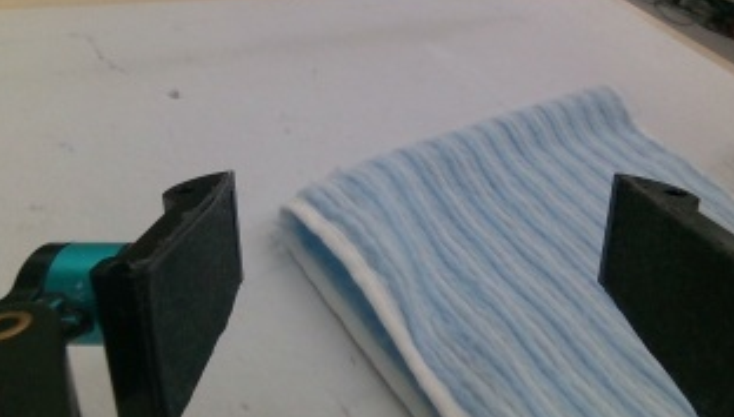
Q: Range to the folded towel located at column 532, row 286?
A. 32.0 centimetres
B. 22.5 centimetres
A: B. 22.5 centimetres
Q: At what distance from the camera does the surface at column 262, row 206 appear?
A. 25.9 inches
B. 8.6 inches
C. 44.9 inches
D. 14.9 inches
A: B. 8.6 inches
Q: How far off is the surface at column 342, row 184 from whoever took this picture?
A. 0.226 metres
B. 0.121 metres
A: A. 0.226 metres
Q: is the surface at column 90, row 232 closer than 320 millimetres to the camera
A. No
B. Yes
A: B. Yes
